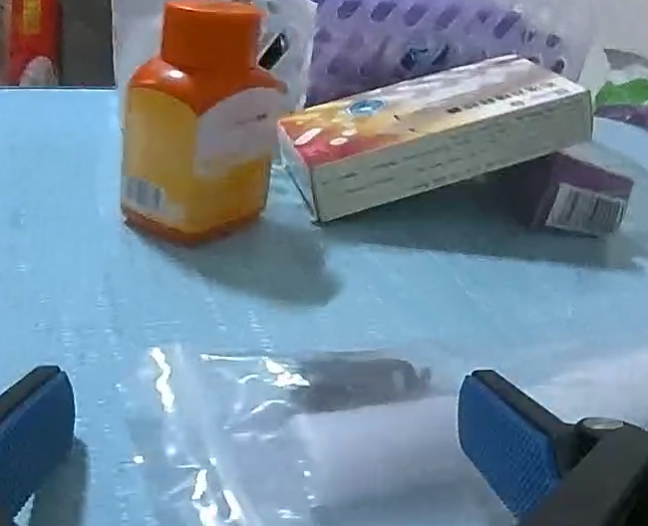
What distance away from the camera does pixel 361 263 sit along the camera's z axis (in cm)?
26.5

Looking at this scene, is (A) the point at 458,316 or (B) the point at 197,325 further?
(A) the point at 458,316

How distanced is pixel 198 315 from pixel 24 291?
54mm

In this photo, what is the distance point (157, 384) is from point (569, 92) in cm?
20.9

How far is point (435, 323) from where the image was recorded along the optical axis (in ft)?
0.769

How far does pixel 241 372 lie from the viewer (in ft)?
0.626

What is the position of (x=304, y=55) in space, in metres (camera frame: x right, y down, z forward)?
(-0.008, -0.096, 0.336)

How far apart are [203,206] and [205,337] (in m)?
0.059

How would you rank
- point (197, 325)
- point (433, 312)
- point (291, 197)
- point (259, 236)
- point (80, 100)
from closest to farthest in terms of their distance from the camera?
point (197, 325), point (433, 312), point (259, 236), point (291, 197), point (80, 100)

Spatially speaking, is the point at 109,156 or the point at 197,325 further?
the point at 109,156

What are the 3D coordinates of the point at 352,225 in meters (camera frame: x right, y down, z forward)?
(0.011, -0.015, 0.294)

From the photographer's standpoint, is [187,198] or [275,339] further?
[187,198]

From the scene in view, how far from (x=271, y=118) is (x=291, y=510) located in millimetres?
151

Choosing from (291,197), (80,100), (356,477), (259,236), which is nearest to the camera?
(356,477)

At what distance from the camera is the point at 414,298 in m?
0.247

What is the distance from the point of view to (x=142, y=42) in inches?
12.62

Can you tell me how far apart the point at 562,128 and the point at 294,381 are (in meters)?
0.174

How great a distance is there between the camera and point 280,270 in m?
0.251

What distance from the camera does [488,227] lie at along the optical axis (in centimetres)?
31.3

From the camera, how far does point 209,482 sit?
155 mm

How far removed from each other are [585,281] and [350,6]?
0.162 m

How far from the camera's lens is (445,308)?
0.243 m

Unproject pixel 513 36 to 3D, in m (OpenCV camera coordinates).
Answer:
(0.098, -0.114, 0.360)
